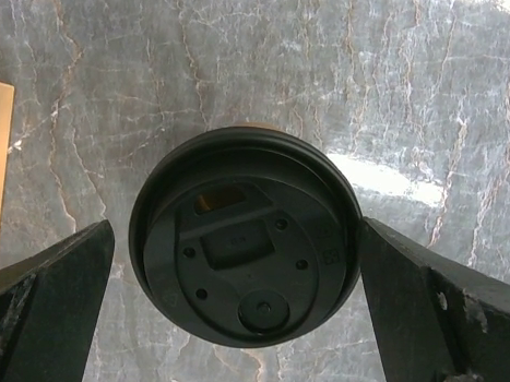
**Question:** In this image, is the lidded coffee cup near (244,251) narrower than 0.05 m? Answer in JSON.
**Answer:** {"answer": false}

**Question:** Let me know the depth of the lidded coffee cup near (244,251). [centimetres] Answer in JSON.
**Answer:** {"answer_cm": 15.0}

